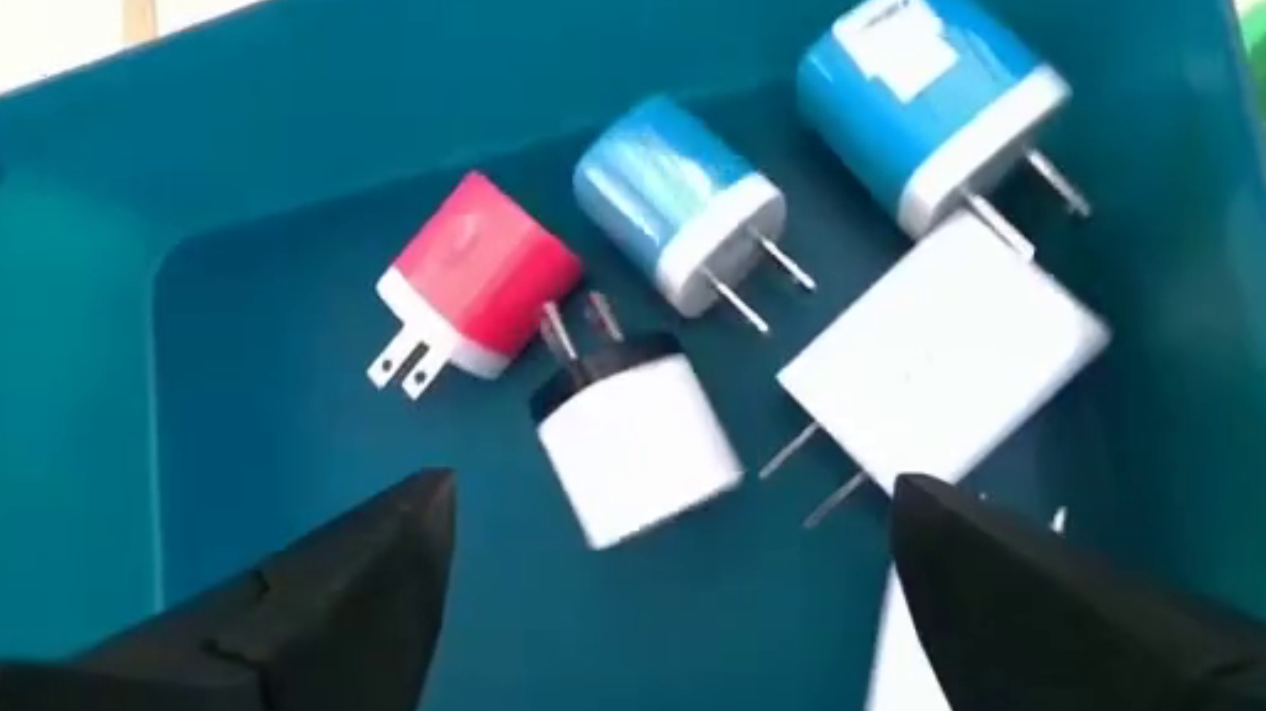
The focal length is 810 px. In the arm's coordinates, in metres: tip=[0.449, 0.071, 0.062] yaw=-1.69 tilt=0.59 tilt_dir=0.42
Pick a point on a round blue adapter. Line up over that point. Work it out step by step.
Round blue adapter: pixel (670, 178)
Spot straight below the gripper: (755, 498)
Offset right in the picture ≈ -0.010 m
Offset up in the picture ≈ 0.060 m
Picture right, in the arm's axes = (cos(yaw), sin(yaw)) = (cos(-1.69), sin(-1.69)) = (-0.119, -0.993)
Picture up, in the arm's axes = (-sin(yaw), cos(yaw)) = (0.993, -0.119)
Move = offset right * picture right + offset up * picture up = -0.010 * (-0.119, -0.993) + 0.060 * (0.993, -0.119) = (0.061, 0.003) m
New position = tip + move = (0.449, 0.071) + (0.061, 0.003) = (0.510, 0.074) m
Distance to move = sqrt(0.061^2 + 0.003^2) = 0.061 m
Lined up before moving (within 0.02 m)? 0.061 >= 0.02, so no
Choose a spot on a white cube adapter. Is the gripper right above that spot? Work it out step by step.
White cube adapter: pixel (637, 450)
Spot straight below the gripper: (755, 498)
Offset right in the picture ≈ -0.018 m
Offset up in the picture ≈ 0.009 m
Picture right, in the arm's axes = (cos(yaw), sin(yaw)) = (cos(-1.69), sin(-1.69)) = (-0.119, -0.993)
Picture up, in the arm's axes = (-sin(yaw), cos(yaw)) = (0.993, -0.119)
Move = offset right * picture right + offset up * picture up = -0.018 * (-0.119, -0.993) + 0.009 * (0.993, -0.119) = (0.011, 0.017) m
New position = tip + move = (0.449, 0.071) + (0.011, 0.017) = (0.460, 0.088) m
Distance to move = sqrt(0.011^2 + 0.017^2) = 0.02025 m
Lined up (within 0.02 m)? 0.02025 >= 0.02, so no
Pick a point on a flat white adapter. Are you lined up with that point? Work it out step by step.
Flat white adapter: pixel (946, 376)
Spot straight below the gripper: (755, 498)
Offset right in the picture ≈ 0.038 m
Offset up in the picture ≈ 0.022 m
Picture right, in the arm's axes = (cos(yaw), sin(yaw)) = (cos(-1.69), sin(-1.69)) = (-0.119, -0.993)
Picture up, in the arm's axes = (-sin(yaw), cos(yaw)) = (0.993, -0.119)
Move = offset right * picture right + offset up * picture up = 0.038 * (-0.119, -0.993) + 0.022 * (0.993, -0.119) = (0.017, -0.040) m
New position = tip + move = (0.449, 0.071) + (0.017, -0.040) = (0.466, 0.031) m
Distance to move = sqrt(0.017^2 + (-0.040)^2) = 0.043 m
Lined up (within 0.02 m)? 0.043 >= 0.02, so no
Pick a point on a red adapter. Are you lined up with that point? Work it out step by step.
Red adapter: pixel (472, 272)
Spot straight below the gripper: (755, 498)
Offset right in the picture ≈ -0.052 m
Offset up in the picture ≈ 0.046 m
Picture right, in the arm's axes = (cos(yaw), sin(yaw)) = (cos(-1.69), sin(-1.69)) = (-0.119, -0.993)
Picture up, in the arm's axes = (-sin(yaw), cos(yaw)) = (0.993, -0.119)
Move = offset right * picture right + offset up * picture up = -0.052 * (-0.119, -0.993) + 0.046 * (0.993, -0.119) = (0.052, 0.046) m
New position = tip + move = (0.449, 0.071) + (0.052, 0.046) = (0.501, 0.117) m
Distance to move = sqrt(0.052^2 + 0.046^2) = 0.069 m
Lined up (within 0.02 m)? 0.069 >= 0.02, so no
